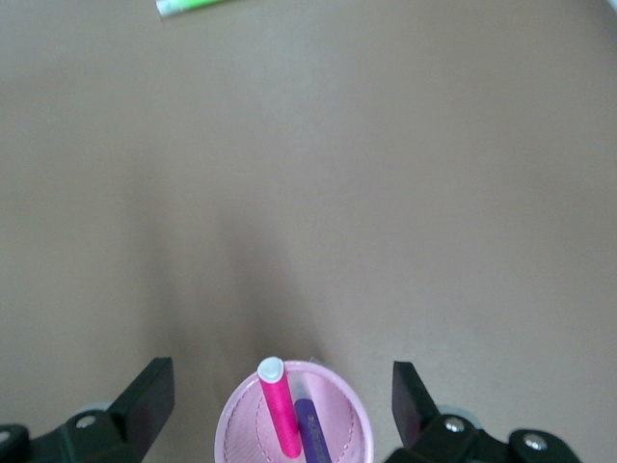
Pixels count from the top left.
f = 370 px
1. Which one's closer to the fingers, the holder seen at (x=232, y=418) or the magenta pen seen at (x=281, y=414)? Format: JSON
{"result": "magenta pen"}
